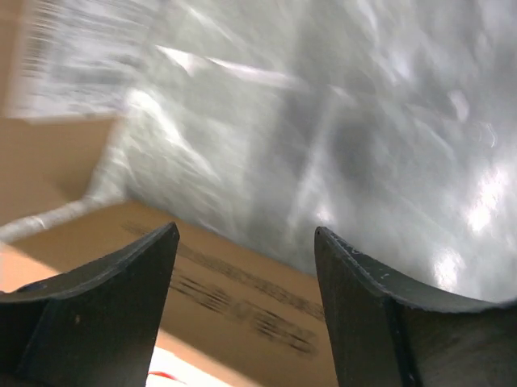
Measured from the fingertips, the box at 239,306 is 4.7 cm away.
